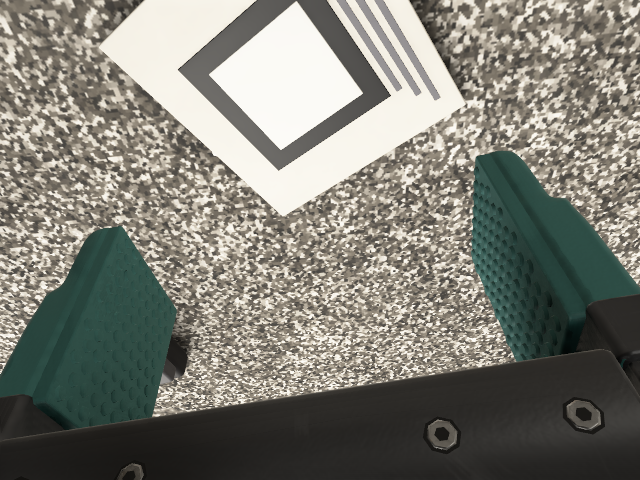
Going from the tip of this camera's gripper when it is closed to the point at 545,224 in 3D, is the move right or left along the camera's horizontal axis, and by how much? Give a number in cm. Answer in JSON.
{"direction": "right", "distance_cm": 4.9}

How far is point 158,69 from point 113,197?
0.113 meters

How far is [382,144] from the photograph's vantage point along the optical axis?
11.88 inches

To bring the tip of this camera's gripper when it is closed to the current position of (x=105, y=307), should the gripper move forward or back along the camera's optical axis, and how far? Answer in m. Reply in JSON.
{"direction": "back", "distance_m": 0.023}

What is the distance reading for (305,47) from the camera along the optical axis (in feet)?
0.829

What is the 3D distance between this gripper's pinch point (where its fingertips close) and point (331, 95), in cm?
16.8

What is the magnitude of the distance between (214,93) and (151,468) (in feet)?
0.794

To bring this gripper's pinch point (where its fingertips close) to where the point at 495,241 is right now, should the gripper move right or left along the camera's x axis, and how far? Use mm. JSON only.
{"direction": "right", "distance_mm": 46}

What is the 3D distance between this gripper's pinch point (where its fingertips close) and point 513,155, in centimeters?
5.9

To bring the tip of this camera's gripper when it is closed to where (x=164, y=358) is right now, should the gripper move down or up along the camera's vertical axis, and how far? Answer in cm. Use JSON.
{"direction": "down", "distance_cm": 3.4}

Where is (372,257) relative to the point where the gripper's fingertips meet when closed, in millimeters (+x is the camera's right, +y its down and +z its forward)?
(48, 14, 252)

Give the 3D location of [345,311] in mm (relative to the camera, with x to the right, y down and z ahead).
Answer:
(24, 68, 429)

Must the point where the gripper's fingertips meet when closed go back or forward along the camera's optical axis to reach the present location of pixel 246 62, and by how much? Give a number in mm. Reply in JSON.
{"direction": "forward", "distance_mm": 126}

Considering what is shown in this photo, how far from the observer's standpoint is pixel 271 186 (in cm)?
32.1

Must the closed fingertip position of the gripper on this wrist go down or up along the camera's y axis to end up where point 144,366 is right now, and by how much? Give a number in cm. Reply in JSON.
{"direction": "down", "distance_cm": 3.3}

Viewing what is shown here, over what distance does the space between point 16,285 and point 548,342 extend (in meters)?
0.426

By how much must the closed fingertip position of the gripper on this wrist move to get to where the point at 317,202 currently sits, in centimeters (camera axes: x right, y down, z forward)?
(0.2, -2.9, 21.0)

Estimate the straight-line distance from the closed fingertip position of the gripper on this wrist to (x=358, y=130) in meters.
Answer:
0.180

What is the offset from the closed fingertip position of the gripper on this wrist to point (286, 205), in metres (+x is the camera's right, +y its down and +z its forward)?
(-0.021, -0.026, 0.203)

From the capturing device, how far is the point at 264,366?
1.591 feet
